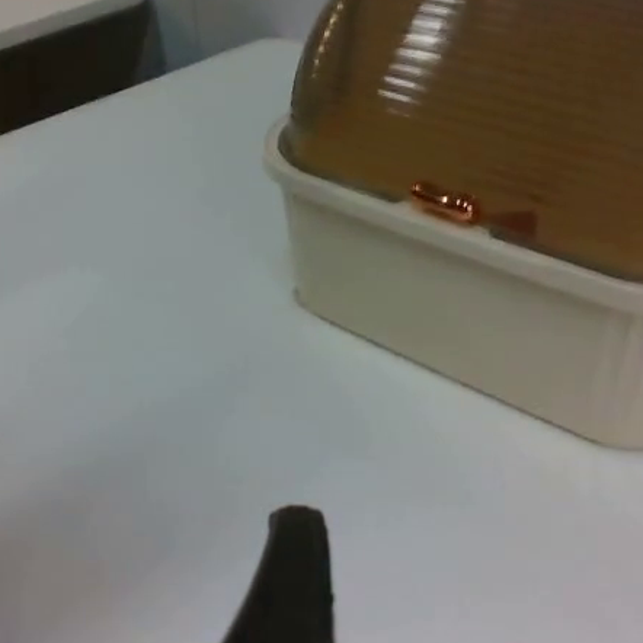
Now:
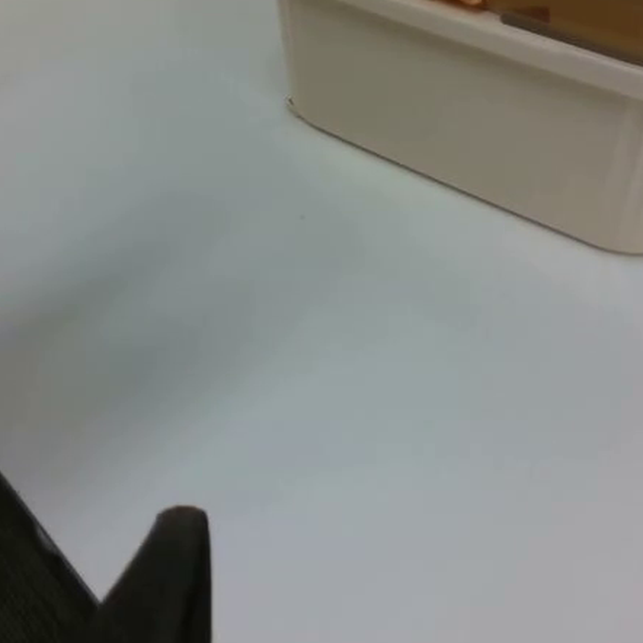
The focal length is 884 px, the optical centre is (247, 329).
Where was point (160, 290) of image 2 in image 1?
[170, 473]
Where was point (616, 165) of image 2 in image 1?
[604, 366]
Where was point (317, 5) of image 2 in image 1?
[322, 213]
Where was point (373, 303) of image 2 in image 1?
[377, 490]
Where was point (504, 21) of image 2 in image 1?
[492, 235]
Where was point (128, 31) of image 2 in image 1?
[146, 223]
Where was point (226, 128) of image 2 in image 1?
[235, 316]
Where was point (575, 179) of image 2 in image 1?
[566, 377]
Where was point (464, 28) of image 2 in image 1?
[457, 240]
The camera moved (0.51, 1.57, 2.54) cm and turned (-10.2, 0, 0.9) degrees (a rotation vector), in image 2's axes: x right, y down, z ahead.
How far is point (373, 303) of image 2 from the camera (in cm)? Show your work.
Same point in image 1: (377, 490)
Lens distortion: small
Corrected for the turn = (377, 490) rotated by (10.2, 0, -0.9) degrees = (376, 329)
Parallax in y = 329 - 303 = 26 px
Pixels from centre = 329 - 329 = 0 px
Depth = (focal length · move down - pixels from centre · move ahead) / parallax = (884 · 1.57 - 0 · 2.54) / 26 = (1387.88 - 0) / 26 = 1387.88 / 26 = 53.4 cm
